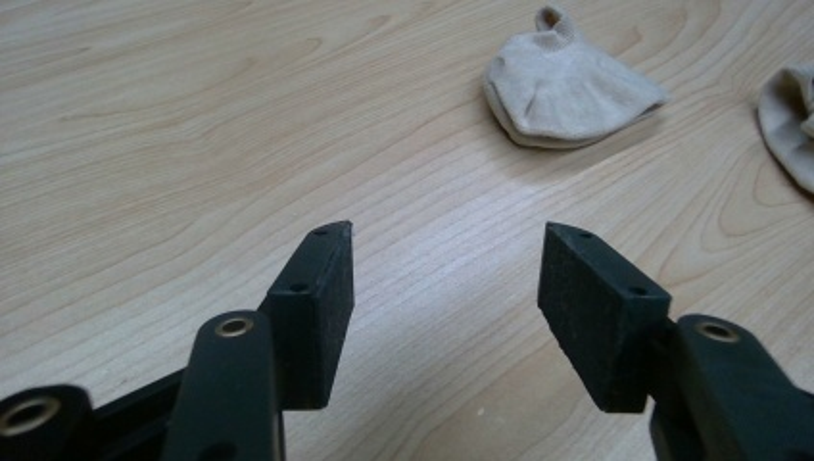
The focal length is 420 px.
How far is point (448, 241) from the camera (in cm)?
17.2
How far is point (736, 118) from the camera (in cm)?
22.3
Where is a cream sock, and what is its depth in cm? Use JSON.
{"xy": [567, 95], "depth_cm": 19.8}
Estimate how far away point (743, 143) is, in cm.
21.2
